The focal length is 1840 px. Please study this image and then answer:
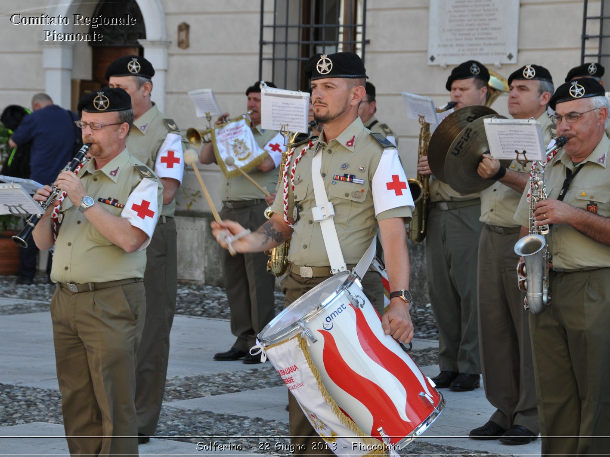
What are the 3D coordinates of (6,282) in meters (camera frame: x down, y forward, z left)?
(0.69, 23.69, 3.86)

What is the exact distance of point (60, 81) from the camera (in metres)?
24.8

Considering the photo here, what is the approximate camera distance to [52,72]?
24.9 m

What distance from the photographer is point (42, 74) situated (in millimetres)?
25208

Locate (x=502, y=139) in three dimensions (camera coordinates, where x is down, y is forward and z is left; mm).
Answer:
(-449, 9253, -996)

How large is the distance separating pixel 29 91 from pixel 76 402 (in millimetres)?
17327

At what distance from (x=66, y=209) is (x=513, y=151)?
2240 mm

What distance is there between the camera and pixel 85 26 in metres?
24.8

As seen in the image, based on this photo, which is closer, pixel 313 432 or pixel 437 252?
pixel 313 432

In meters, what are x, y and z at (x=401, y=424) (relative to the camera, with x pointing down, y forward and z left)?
(0.77, 7.18, -0.38)

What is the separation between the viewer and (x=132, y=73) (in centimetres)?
1100

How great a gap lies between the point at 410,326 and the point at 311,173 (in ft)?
3.92

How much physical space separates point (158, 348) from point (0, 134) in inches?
540

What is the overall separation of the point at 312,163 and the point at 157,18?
1505 cm

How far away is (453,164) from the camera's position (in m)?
10.9

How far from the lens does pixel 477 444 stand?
10651mm

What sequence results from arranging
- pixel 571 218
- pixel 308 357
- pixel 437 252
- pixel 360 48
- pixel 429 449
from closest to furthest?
pixel 308 357, pixel 571 218, pixel 429 449, pixel 437 252, pixel 360 48

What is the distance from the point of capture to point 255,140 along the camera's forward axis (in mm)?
16296

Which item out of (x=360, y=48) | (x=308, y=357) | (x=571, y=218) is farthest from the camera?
(x=360, y=48)

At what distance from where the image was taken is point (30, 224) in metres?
8.11

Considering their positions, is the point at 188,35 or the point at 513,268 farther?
the point at 188,35

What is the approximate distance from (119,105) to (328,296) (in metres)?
1.87

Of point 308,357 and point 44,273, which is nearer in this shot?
point 308,357
